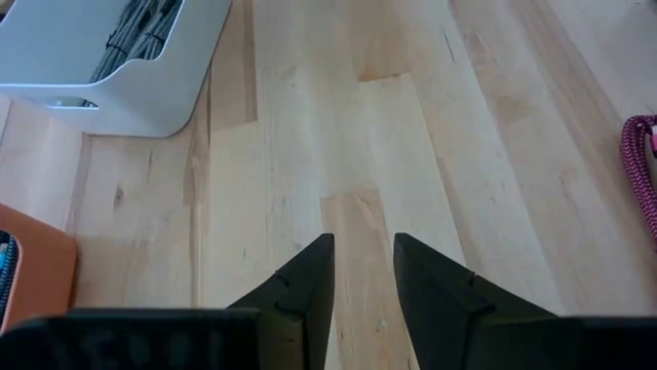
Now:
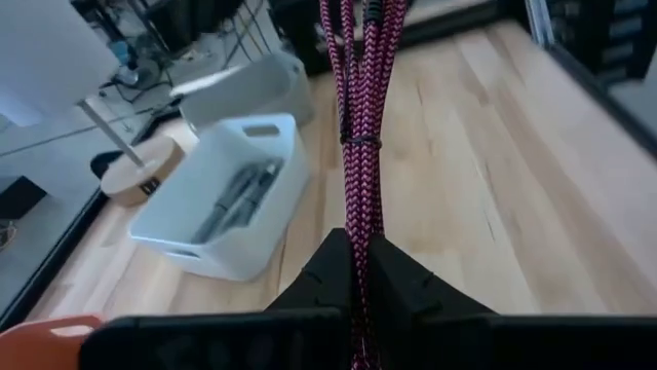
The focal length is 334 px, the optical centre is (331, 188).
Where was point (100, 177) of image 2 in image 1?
out of view
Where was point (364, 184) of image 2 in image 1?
moved
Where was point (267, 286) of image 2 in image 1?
[194, 139]
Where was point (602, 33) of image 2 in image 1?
out of view
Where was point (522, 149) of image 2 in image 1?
out of view
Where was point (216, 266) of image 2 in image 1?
[122, 117]
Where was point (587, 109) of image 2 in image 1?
out of view
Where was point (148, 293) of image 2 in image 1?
[43, 164]
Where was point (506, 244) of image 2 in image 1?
[467, 65]
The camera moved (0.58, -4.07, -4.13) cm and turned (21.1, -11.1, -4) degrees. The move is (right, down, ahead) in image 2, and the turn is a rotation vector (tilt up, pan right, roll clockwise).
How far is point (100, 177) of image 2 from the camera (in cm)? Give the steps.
Match in image 1: out of view, so can't triangulate
Depth: about 63.1 cm
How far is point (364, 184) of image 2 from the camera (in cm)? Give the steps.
Match in image 1: it moved, so can't triangulate
Depth: about 10.0 cm
